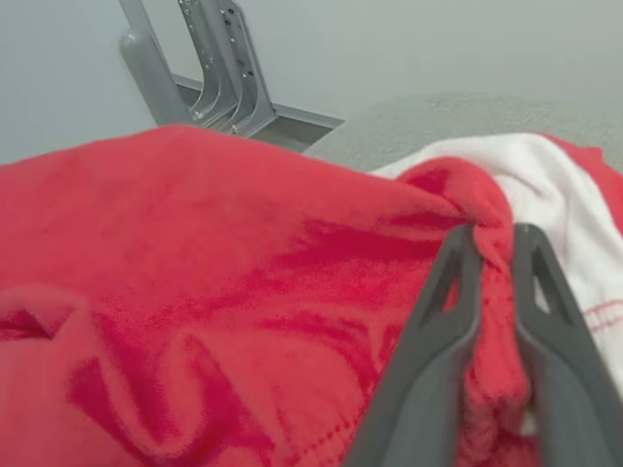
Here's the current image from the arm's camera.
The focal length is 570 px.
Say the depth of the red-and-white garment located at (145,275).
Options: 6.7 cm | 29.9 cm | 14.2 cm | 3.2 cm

14.2 cm

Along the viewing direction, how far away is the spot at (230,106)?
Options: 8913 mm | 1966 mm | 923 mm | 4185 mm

923 mm

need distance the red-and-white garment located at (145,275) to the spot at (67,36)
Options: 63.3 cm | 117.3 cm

63.3 cm

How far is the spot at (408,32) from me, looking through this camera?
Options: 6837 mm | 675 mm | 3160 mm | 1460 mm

675 mm

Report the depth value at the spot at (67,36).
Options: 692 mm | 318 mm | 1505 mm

692 mm

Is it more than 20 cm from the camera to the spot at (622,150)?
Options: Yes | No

Yes

